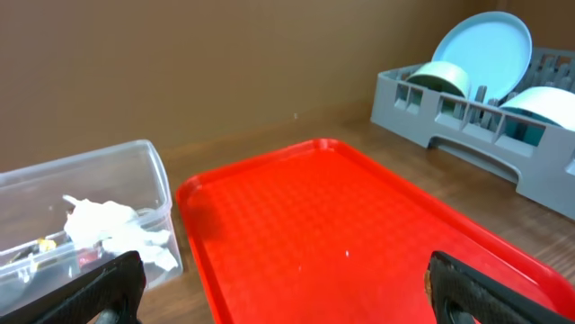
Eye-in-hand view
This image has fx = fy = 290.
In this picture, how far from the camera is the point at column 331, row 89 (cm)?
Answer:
Somewhere near 71.2 centimetres.
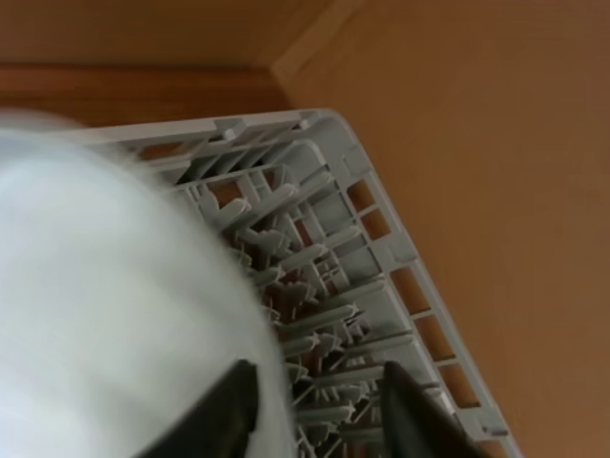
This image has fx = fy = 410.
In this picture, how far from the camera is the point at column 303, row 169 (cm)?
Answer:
Somewhere near 42.0 centimetres.
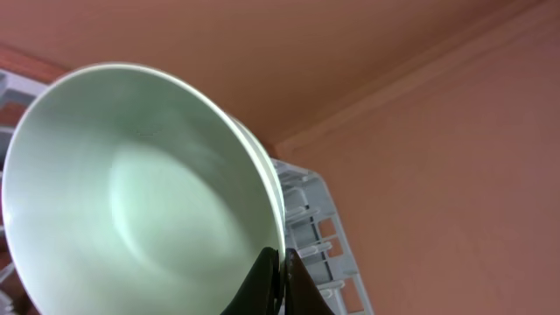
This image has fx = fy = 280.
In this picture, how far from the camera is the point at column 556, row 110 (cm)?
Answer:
Somewhere near 39.4 centimetres.
